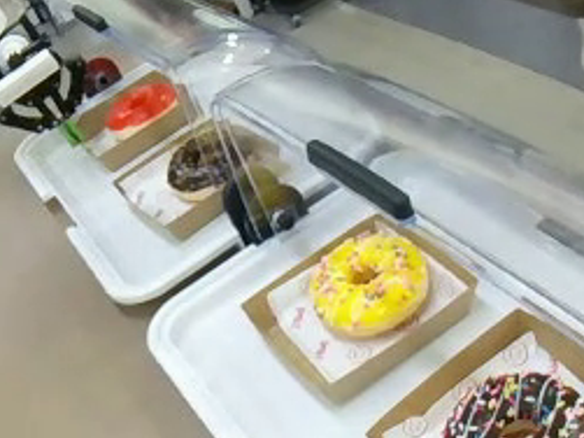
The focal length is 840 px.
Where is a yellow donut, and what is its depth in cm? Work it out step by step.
Location: (371, 285)
Endpoints: (316, 301), (427, 267)
Size in pixels = sqrt((427 - 316)^2 + (301 - 267)^2) = 116 px
Actual size: about 8.9 cm
Depth = focal length * actual size / size in pixels = 840 * 8.9 / 116 = 64.4 cm
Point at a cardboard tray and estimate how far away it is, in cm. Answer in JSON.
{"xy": [257, 306], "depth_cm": 67.1}
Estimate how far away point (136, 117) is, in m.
0.979
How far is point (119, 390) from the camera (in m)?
0.708
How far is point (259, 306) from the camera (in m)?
0.671
